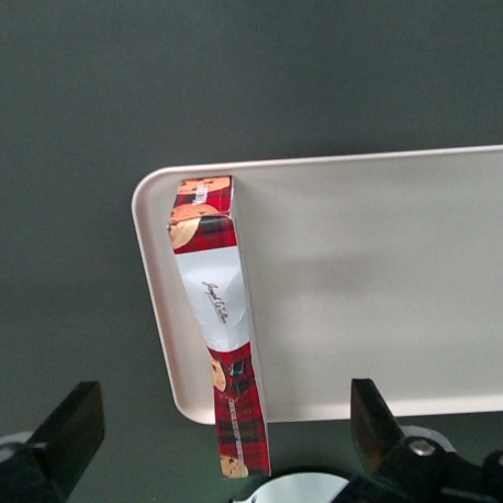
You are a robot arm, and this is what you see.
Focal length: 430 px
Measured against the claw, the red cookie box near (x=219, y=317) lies left.
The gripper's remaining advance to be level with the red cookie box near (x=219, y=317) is 0.111 meters.
